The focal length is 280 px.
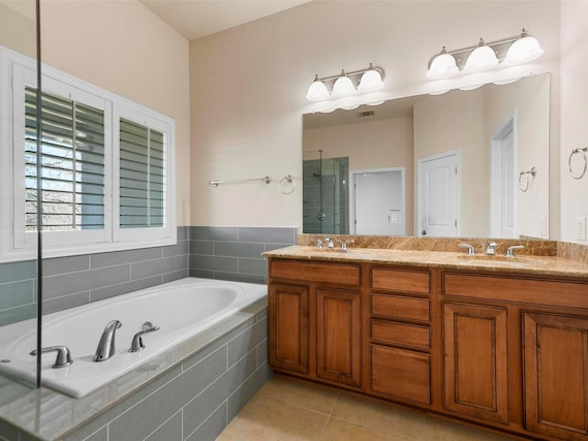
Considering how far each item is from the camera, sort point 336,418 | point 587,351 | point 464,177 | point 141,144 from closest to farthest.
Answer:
point 587,351, point 336,418, point 464,177, point 141,144

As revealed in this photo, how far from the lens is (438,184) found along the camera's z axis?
76.4 inches

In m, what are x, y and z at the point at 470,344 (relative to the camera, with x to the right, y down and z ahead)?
(0.89, 0.62, 1.38)

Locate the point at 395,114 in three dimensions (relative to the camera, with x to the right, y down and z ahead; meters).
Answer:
(0.76, -0.79, 2.06)

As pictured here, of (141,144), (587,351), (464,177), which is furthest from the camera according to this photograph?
(141,144)

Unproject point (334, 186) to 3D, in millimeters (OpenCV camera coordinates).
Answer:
(330, -277, 2261)

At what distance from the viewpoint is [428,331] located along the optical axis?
1463 millimetres

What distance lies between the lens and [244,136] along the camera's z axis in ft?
8.44

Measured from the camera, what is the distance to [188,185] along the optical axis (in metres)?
2.82

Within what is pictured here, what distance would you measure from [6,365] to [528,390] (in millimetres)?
2185

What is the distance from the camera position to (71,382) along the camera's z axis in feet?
3.27

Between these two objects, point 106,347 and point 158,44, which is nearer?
point 106,347

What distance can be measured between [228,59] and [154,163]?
120 cm

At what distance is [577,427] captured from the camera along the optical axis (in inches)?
47.0

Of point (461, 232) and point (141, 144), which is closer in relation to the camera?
point (461, 232)

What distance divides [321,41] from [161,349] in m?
2.39

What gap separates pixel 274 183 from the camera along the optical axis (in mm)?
2457

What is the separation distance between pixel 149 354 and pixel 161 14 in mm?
2713

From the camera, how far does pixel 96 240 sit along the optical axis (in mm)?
2015

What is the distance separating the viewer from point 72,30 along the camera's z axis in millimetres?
1884

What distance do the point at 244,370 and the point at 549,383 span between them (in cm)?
152

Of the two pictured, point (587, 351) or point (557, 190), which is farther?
point (557, 190)

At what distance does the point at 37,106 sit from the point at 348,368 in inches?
77.2
